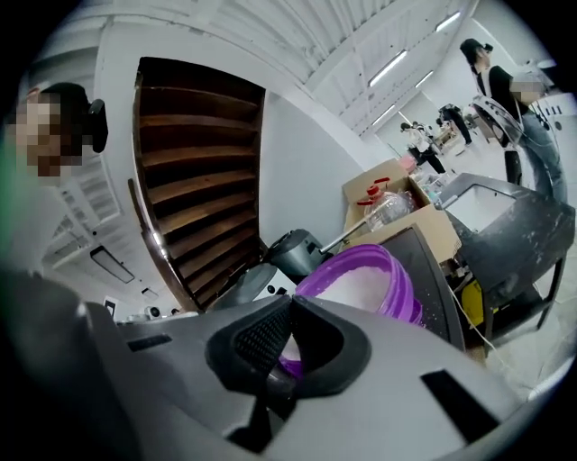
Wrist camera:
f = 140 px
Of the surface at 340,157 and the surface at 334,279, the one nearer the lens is the surface at 334,279.
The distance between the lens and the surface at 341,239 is 76 cm.
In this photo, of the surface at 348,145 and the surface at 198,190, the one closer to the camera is the surface at 198,190.
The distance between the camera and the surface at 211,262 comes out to 148 cm.
